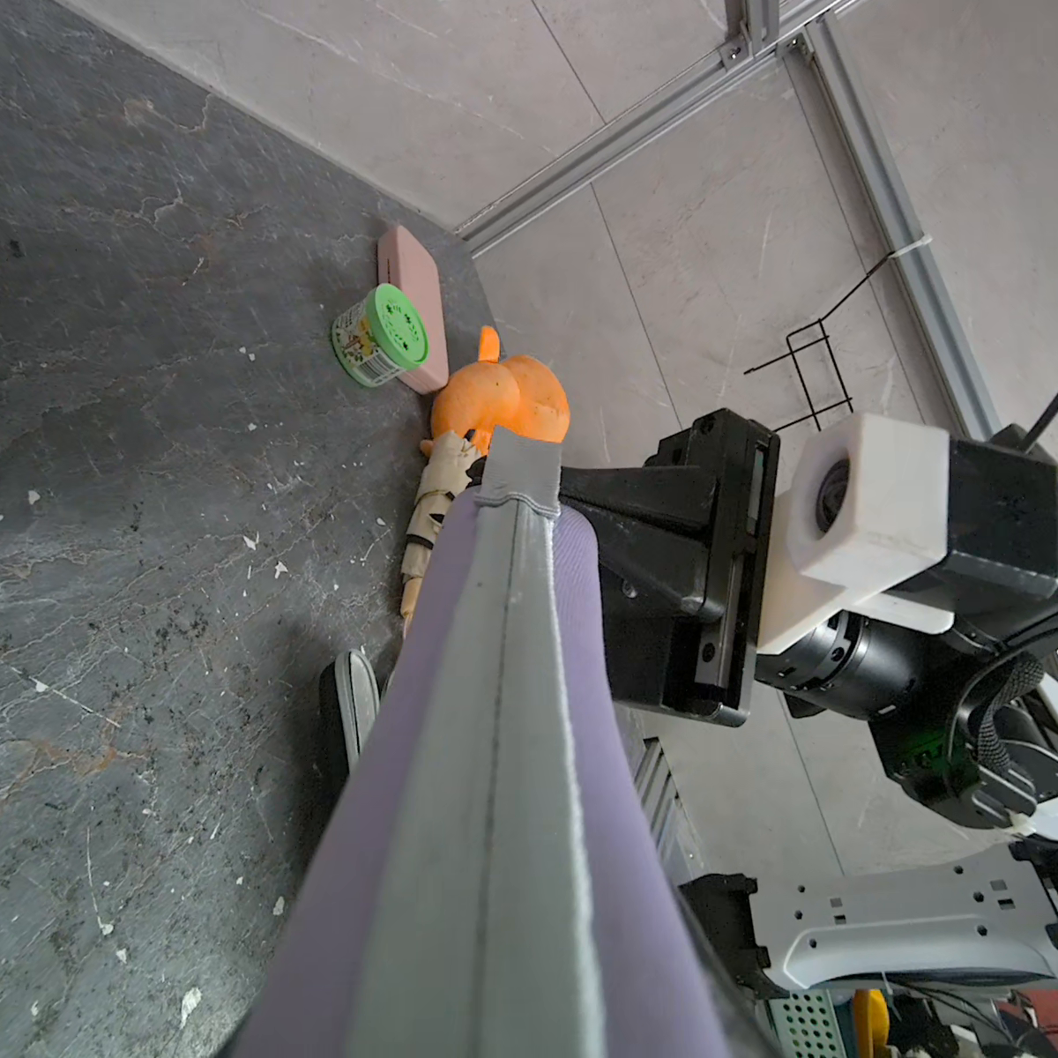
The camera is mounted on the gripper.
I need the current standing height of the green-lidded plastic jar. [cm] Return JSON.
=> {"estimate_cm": 5.1}
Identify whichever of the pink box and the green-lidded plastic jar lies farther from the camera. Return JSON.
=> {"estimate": "pink box"}
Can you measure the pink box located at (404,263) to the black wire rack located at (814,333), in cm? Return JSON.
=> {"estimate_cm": 49.5}
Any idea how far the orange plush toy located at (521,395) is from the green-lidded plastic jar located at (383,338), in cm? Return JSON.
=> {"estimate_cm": 19.9}
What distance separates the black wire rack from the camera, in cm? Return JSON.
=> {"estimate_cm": 71.7}
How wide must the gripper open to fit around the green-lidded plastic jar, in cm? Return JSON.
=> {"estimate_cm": 8.0}
